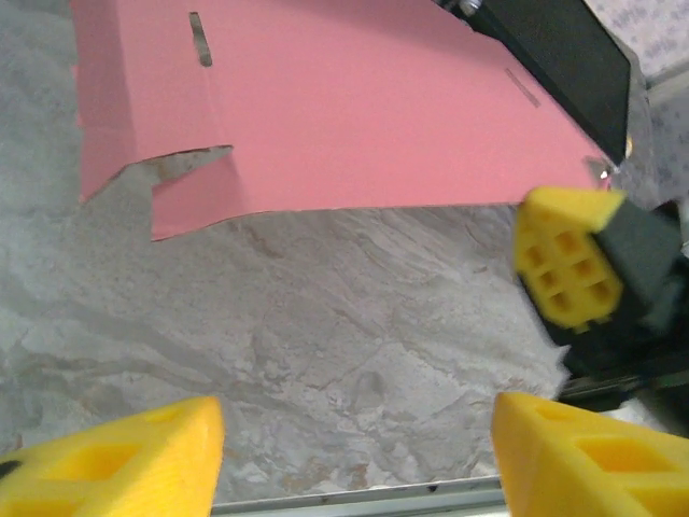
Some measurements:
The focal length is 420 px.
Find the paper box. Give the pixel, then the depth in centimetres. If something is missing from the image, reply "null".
column 323, row 108, 17.5 centimeters
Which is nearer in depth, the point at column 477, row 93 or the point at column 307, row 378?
the point at column 477, row 93
